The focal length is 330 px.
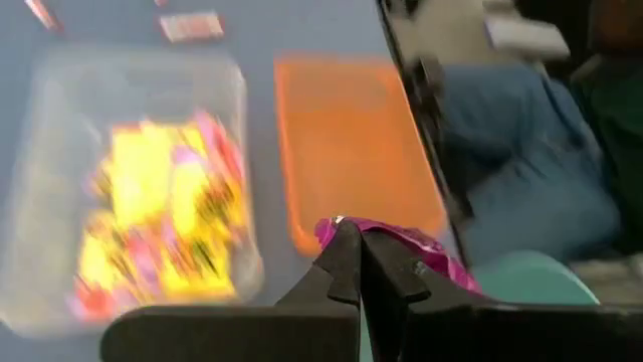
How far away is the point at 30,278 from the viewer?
0.25m

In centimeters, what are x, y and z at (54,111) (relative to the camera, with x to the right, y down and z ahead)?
(-25.8, -7.0, 30.8)

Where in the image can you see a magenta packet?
(442, 263)

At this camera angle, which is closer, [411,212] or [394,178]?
[411,212]

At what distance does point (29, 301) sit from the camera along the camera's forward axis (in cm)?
24.1

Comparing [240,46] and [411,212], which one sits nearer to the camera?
[411,212]

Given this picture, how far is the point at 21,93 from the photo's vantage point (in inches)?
12.12

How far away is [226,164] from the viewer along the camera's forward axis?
0.28 m

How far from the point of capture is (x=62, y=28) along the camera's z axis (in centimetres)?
34.8

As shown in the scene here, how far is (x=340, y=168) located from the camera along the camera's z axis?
0.36m

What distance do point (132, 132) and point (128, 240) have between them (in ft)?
0.29

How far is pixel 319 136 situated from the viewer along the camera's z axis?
0.37 m

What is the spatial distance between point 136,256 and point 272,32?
315 millimetres

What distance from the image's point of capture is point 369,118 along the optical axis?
386 millimetres

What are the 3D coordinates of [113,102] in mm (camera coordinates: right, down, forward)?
(-213, -83, 326)

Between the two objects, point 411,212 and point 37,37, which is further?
point 37,37

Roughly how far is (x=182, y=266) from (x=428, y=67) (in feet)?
1.10

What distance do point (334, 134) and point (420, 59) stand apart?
0.14 m
